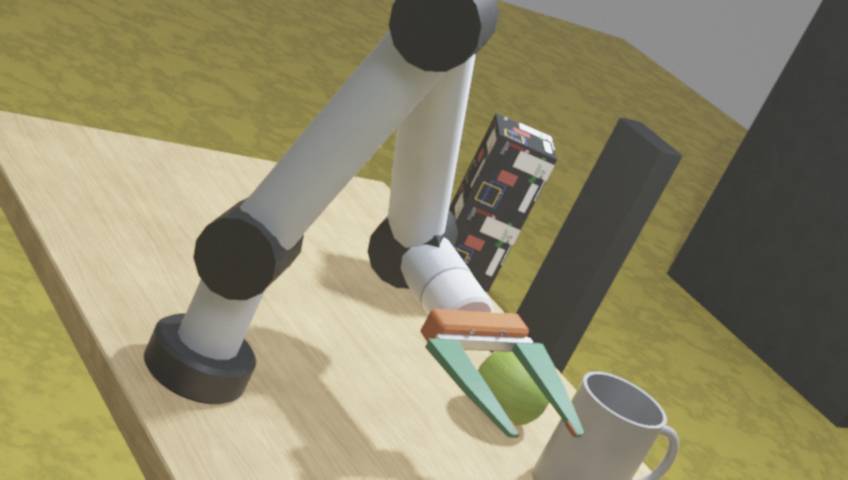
Operator: Range to the mug at (607, 434) in centimeters?
Robot: Around 123.3 centimetres.
Operator: If you stretched a string from the spot at (199, 309) straight to the mug at (607, 434), how long would it be in centimeters?
Robot: Around 37.4 centimetres.
Operator: What's the camera depth reading for the spot at (227, 391) in centimeters?
Robot: Around 115.7 centimetres.
Operator: In this image, is the box at (499, 195) over 400 centimetres away from the camera? Yes or no?
Robot: No.
